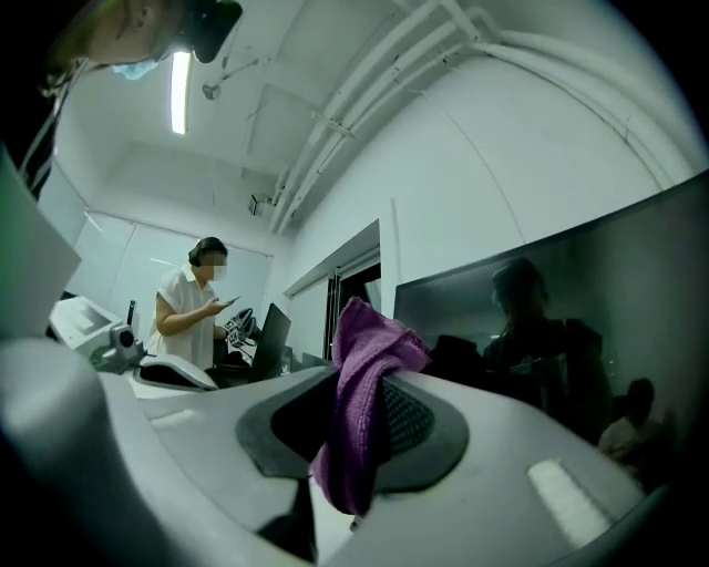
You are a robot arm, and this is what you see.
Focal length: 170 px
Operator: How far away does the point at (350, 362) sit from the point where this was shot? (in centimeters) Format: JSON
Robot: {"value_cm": 9.5}
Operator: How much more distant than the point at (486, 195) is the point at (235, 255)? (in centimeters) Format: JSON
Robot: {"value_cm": 192.4}
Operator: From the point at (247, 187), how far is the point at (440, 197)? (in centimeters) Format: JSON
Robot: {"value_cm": 341.9}
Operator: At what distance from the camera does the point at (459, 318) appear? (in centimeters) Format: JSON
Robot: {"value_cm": 14.8}
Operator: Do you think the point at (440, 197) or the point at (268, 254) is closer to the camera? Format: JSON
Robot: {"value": "point at (440, 197)"}
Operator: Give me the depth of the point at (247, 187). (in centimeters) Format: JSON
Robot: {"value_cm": 262.5}
